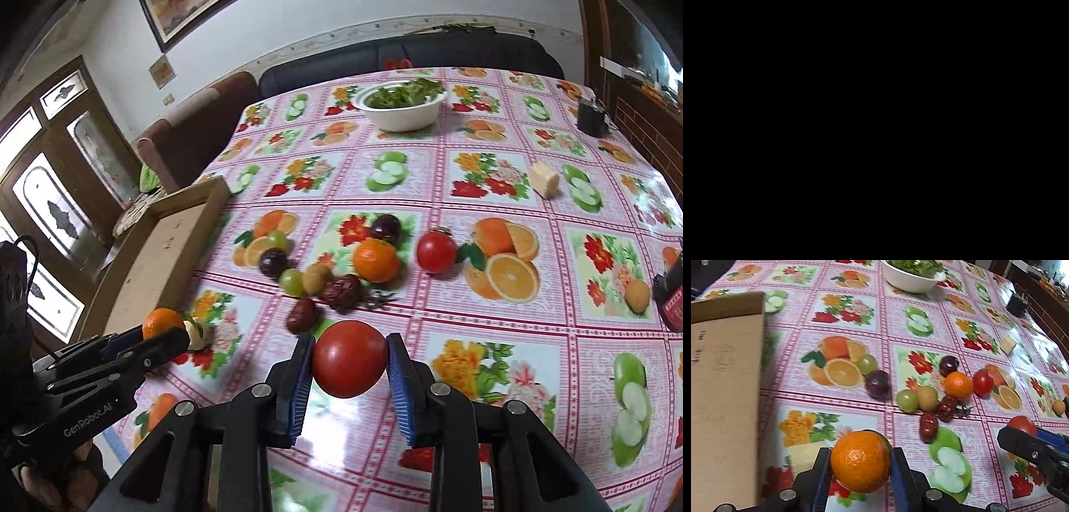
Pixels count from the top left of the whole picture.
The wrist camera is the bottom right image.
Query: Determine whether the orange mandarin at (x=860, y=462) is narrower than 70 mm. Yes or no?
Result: yes
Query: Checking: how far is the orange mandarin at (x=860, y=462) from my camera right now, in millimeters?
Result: 101 mm
